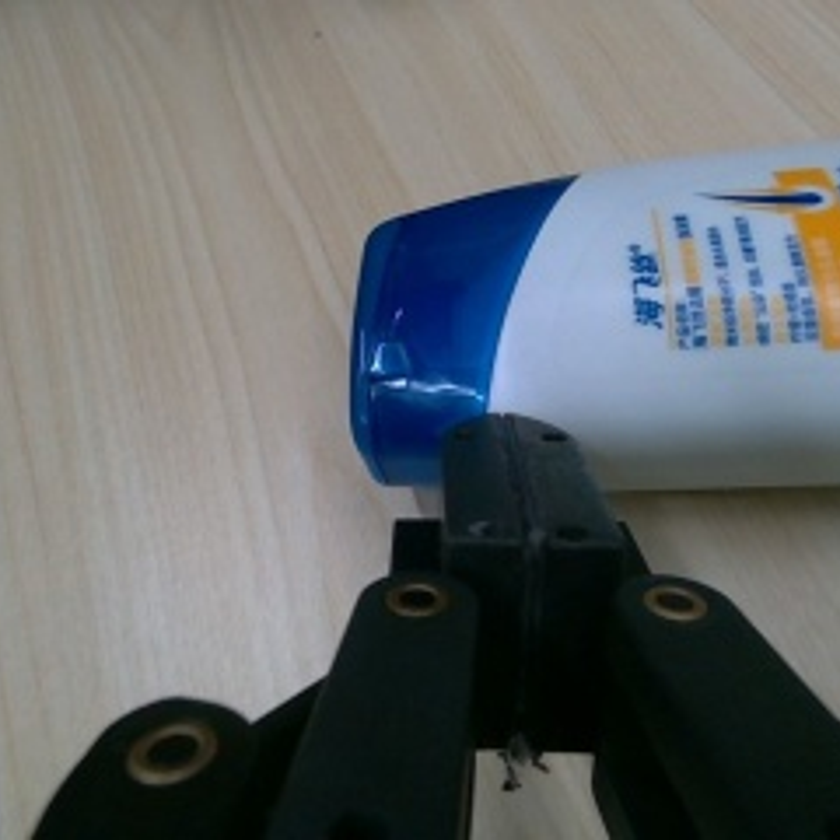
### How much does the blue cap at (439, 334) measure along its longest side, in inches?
around 1.8 in

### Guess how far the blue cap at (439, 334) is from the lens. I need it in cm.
around 11.8 cm

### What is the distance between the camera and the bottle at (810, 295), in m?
around 0.106 m

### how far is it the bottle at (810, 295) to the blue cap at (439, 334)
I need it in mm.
around 53 mm

